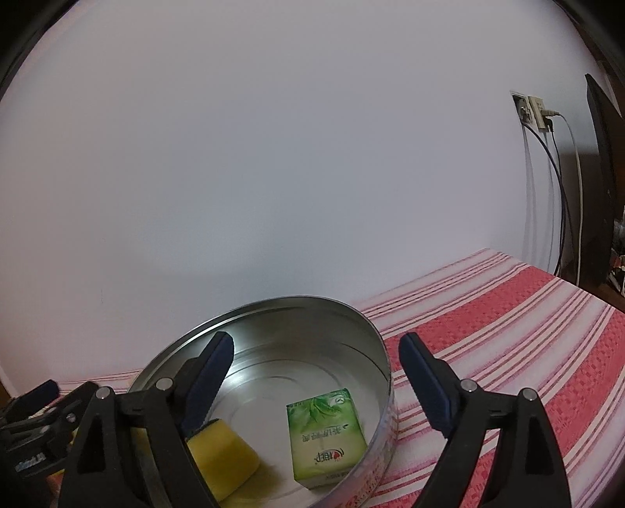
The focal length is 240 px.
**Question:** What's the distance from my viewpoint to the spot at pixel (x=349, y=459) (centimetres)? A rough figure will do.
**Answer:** ~12 cm

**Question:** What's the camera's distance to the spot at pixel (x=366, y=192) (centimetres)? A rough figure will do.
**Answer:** ~33 cm

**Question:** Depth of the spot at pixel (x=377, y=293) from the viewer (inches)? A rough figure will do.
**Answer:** ~15 in

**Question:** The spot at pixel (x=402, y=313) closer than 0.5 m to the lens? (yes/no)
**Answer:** yes

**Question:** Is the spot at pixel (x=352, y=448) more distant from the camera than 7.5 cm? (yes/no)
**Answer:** yes

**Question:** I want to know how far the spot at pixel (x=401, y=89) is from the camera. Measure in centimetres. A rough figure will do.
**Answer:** ~29 cm

